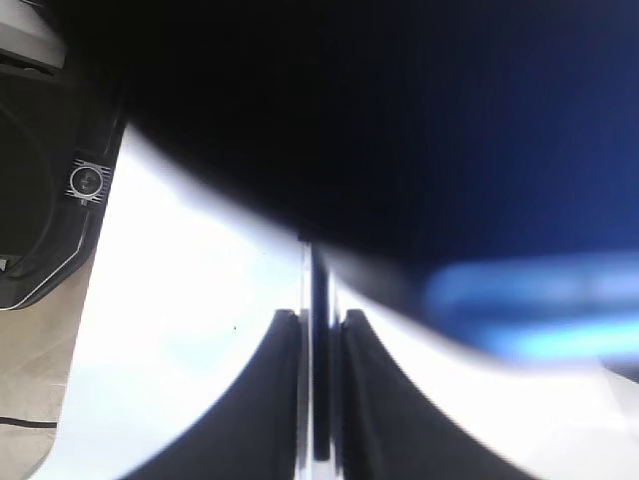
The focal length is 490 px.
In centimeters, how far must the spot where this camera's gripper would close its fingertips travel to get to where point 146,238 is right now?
25.1

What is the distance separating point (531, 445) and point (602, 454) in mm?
86

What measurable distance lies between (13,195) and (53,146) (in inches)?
3.85

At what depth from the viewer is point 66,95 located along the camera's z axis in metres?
0.82

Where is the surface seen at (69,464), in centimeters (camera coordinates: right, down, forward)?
(-17.4, 16.8, 34.1)

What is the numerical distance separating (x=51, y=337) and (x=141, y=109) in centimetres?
85.8

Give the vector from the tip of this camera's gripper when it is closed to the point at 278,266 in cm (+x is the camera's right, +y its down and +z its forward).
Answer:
(-3.2, 0.9, 24.7)

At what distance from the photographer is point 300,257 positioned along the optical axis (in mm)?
372

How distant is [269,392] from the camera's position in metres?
0.08

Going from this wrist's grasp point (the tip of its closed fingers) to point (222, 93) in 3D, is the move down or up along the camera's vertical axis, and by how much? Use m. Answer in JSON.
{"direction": "up", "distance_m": 0.115}

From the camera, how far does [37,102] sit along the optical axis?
784mm

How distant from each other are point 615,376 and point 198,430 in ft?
1.68

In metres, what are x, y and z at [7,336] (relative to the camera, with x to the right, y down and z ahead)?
(-0.630, 0.232, 0.990)

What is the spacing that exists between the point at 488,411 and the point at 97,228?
2.454 ft

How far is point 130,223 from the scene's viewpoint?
1.108 feet

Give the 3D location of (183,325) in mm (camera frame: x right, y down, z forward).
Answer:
(-100, 75, 353)

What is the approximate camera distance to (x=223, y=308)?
360mm

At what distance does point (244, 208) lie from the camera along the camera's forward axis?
14.08 inches

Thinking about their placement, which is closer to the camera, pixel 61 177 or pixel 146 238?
pixel 146 238

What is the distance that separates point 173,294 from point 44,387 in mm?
854

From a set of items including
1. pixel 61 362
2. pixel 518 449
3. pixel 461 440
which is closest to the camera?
pixel 461 440

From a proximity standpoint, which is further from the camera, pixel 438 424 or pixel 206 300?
pixel 206 300

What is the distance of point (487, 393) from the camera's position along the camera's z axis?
1.419 ft

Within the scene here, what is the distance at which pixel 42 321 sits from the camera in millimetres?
1002

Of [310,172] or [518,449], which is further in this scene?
[518,449]

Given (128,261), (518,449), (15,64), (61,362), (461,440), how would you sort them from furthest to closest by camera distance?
(61,362), (15,64), (518,449), (128,261), (461,440)

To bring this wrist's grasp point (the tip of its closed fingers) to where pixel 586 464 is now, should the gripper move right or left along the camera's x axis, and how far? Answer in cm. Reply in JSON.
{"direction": "right", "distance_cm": 25.4}
